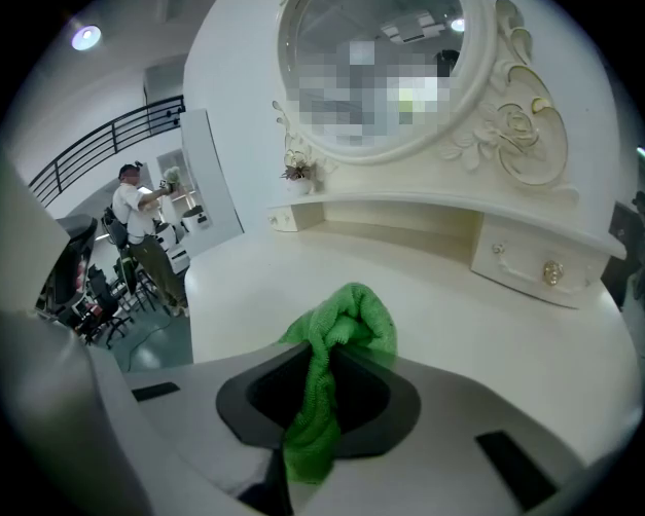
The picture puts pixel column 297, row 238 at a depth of 37.5 centimeters.
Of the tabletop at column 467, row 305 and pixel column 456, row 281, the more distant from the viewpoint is pixel column 456, row 281.
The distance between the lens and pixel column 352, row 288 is 10.7 centimeters.
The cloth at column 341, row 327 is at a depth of 9.9 centimeters.
